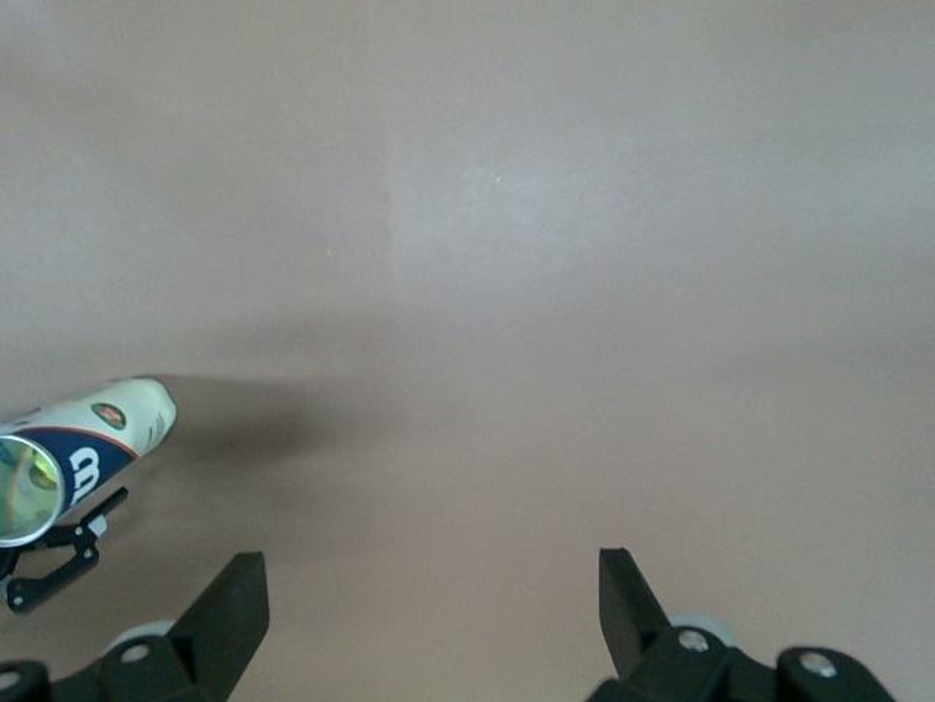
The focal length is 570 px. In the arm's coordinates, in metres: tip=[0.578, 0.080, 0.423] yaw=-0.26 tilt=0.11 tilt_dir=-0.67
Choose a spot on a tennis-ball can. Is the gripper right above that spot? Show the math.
Tennis-ball can: at (60, 452)
Going straight down, the gripper lands at: (415, 346)
Error right in the picture ≈ -0.237 m
Error up in the picture ≈ -0.034 m
Picture right, in the arm's axes = (cos(yaw), sin(yaw)) = (cos(-0.26), sin(-0.26)) = (0.966, -0.257)
Picture up, in the arm's axes = (-sin(yaw), cos(yaw)) = (0.257, 0.966)
Move = error right · picture right + error up · picture up = -0.237 · (0.966, -0.257) + (-0.034) · (0.257, 0.966) = (-0.238, 0.028) m
New position = tip + move = (0.578, 0.080) + (-0.238, 0.028) = (0.340, 0.108) m
Length of the move = √((-0.238)² + 0.028²) = 0.240 m
Lined up (within 0.02 m)? 0.240 ≥ 0.02, so no
